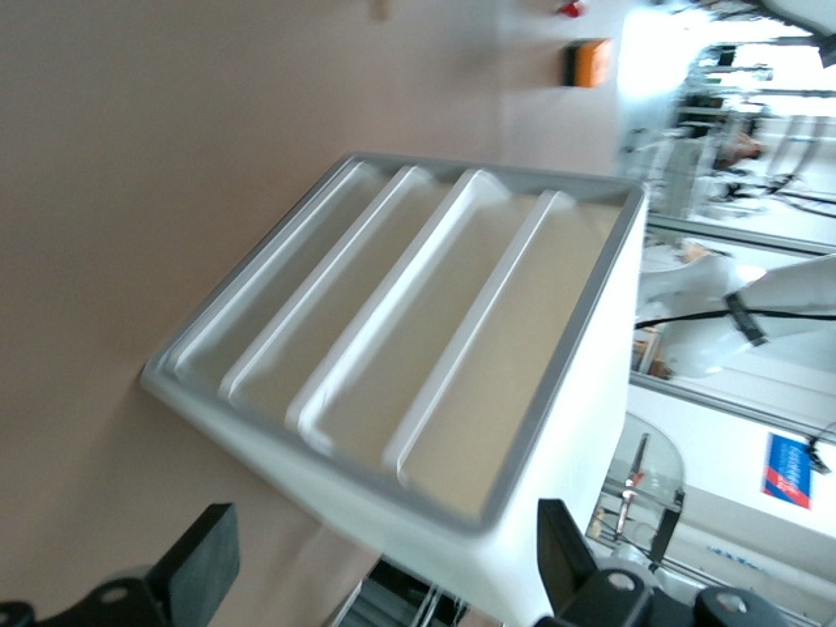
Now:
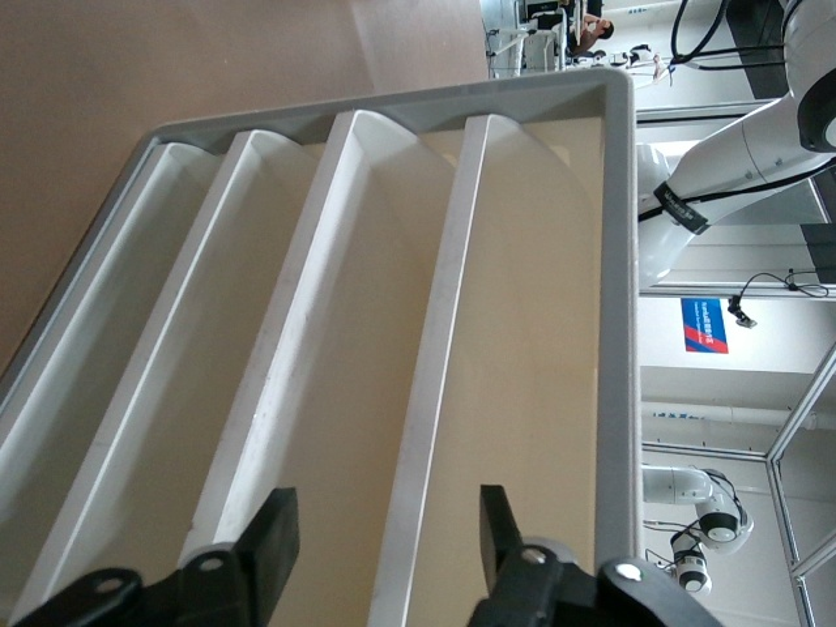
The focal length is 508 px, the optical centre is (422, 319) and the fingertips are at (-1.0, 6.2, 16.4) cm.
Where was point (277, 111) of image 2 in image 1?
[431, 158]
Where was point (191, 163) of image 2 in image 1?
[369, 177]
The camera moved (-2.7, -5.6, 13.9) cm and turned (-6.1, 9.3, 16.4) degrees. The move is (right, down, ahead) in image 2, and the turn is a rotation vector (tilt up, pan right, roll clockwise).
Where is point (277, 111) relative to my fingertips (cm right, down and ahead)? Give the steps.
In image 1: (431, 158)
Lens distortion: small, but the point shifts too little to triangulate reliably
Estimated depth ≈ 27.8 cm
Right of the camera = (x - centre x) * depth / focal length = (277 - 422) * 27.8 / 508 = -7.9 cm
Down from the camera = (y - centre y) * depth / focal length = (111 - 319) * 27.8 / 508 = -11.4 cm
Offset = (right, down, depth) - fingertips = (-7.9, -11.4, 27.8) - (-1.0, 6.2, 16.4) = (-6.9, -17.6, 11.4) cm
Would closing now pinch that exact spot? no
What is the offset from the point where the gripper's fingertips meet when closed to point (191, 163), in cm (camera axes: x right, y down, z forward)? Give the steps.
In image 1: (369, 177)
Lens distortion: small
Without the rotation = (369, 177) rotated by (6.1, -9.3, -16.4) degrees = (232, 146)
Shift in x = 232 - 191 = 41 px
Pixels from centre = 232 - 422 = -190 px
Depth = (focal length * move right - pixels from centre * move ahead) / shift = (508 * (-2.7) - (-190) * 13.9) / 41 = (-1371.6 - (-2641)) / 41 = 1269.4 / 41 = 31.0 cm
Right of the camera = (x - centre x) * depth / focal length = (191 - 422) * 31.0 / 508 = -14.1 cm
Down from the camera = (y - centre y) * depth / focal length = (163 - 319) * 31.0 / 508 = -9.5 cm
Offset = (right, down, depth) - fingertips = (-14.1, -9.5, 31.0) - (-1.0, 6.2, 16.4) = (-13.1, -15.7, 14.6) cm
Would closing now pinch that exact spot? no
